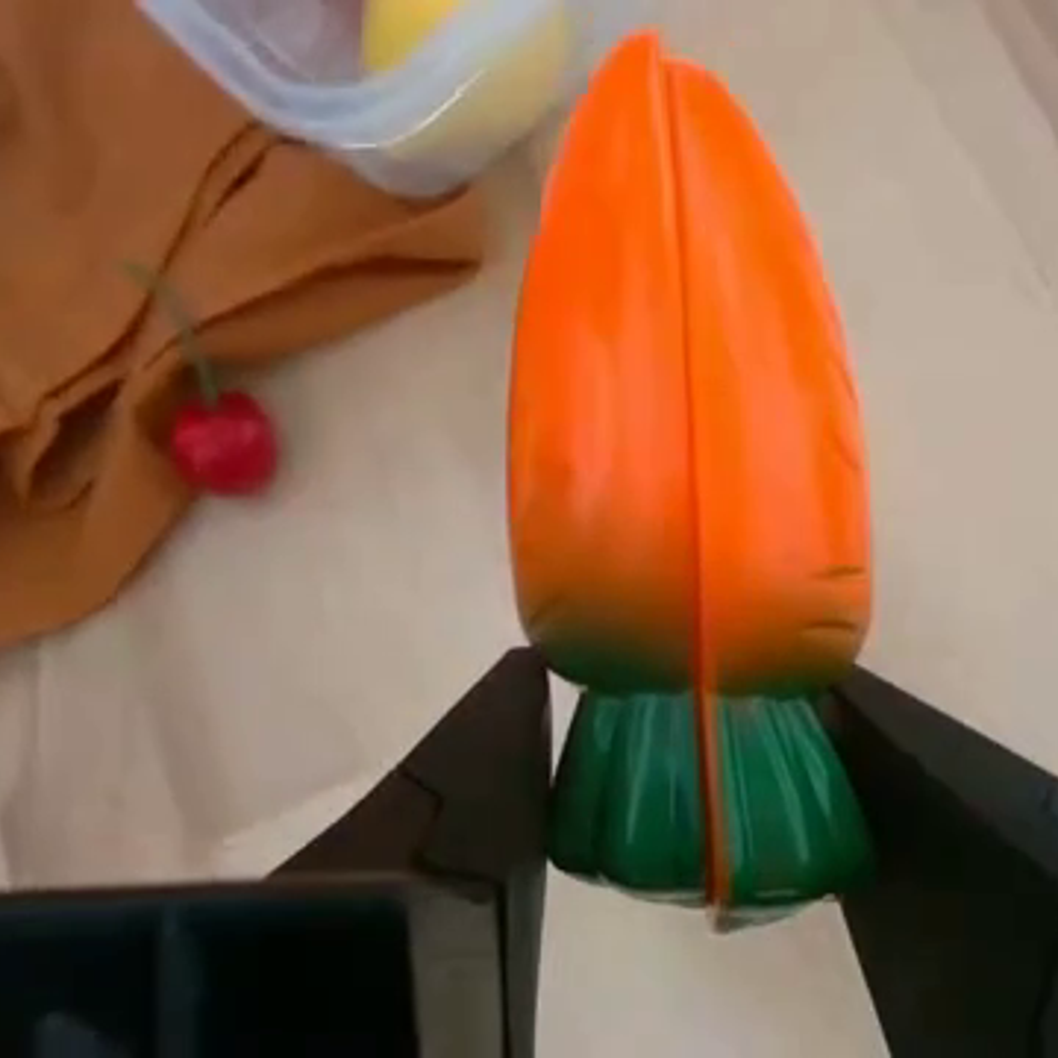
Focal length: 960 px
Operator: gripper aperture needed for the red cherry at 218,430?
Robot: From the image, the width of the red cherry at 218,430 is estimated at 2.3 cm.
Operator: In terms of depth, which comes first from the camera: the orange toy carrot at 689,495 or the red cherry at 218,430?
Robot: Between the orange toy carrot at 689,495 and the red cherry at 218,430, the one closer to the camera is the orange toy carrot.
